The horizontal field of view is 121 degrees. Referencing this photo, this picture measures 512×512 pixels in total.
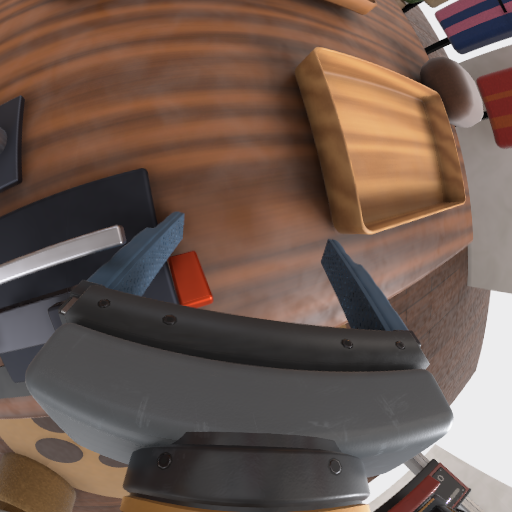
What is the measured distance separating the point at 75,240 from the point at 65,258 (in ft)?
0.03

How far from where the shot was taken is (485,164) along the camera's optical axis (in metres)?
1.52

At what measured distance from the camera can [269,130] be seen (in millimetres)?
232

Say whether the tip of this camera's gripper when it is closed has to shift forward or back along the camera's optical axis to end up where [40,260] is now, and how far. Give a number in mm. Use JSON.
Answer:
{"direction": "back", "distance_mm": 123}

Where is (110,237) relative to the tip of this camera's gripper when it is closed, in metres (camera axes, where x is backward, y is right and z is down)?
(0.109, -0.067, 0.007)

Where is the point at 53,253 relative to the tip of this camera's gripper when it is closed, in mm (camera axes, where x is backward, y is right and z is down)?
(120, -96, 14)

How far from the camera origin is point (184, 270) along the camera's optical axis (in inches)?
7.18

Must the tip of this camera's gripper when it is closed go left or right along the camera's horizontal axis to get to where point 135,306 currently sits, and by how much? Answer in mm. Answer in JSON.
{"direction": "left", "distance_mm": 39}

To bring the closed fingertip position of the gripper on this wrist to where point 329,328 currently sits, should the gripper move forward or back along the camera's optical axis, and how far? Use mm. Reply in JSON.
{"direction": "back", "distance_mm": 127}

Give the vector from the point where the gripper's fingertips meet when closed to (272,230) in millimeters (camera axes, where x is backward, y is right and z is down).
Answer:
(-34, 17, -10)

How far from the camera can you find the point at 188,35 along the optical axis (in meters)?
0.19

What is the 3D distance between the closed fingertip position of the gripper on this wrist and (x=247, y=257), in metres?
0.03

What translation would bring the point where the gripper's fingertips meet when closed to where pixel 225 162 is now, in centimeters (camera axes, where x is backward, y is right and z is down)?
(-1.1, -2.8, -7.4)

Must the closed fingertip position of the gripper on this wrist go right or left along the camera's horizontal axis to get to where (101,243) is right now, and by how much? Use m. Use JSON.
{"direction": "left", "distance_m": 0.071}

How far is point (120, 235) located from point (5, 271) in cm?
7.2

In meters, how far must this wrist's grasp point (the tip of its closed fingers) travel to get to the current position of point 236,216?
0.03

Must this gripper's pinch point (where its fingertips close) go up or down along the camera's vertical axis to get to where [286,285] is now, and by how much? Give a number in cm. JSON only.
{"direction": "down", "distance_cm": 4.7}

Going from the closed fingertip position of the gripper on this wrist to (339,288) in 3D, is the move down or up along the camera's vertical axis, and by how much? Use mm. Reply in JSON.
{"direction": "down", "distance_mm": 39}

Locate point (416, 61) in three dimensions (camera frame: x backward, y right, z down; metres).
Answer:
(-0.343, 0.373, -0.452)
